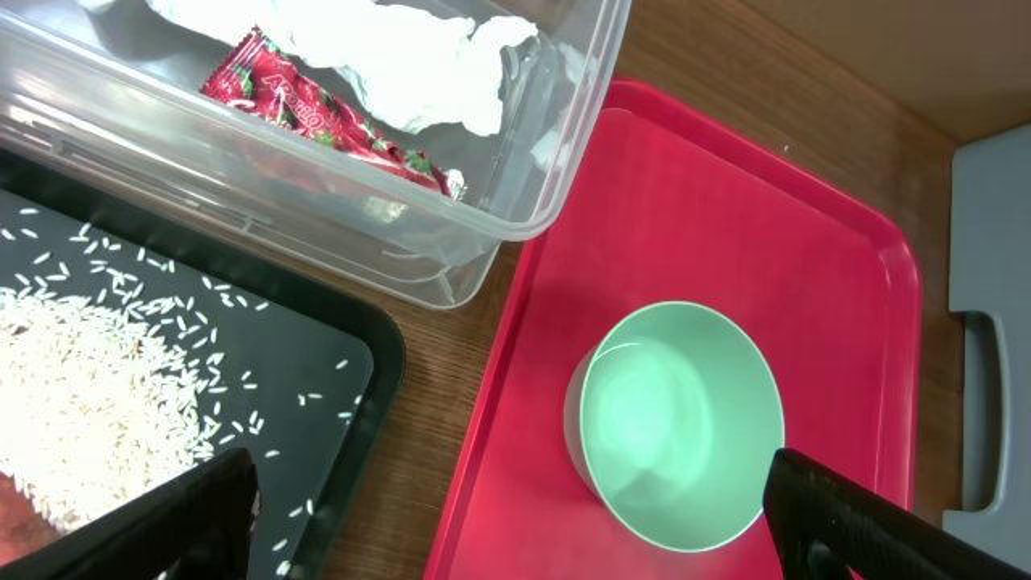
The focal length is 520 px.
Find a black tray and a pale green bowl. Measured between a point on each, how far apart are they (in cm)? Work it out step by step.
Black tray: at (316, 329), depth: about 25.3 cm
Pale green bowl: at (674, 413), depth: about 30.5 cm
Gap across the image: about 19.6 cm
Depth gap = 30.5 - 25.3 = 5.2 cm
Straight-line distance = sqrt(gap across the image^2 + depth gap^2) = sqrt(19.6^2 + 5.2^2) = 20.3 cm
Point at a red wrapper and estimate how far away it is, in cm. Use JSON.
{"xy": [255, 82], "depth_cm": 24.9}
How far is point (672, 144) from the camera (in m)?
0.352
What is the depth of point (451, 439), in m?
0.267
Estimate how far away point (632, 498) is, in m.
0.285
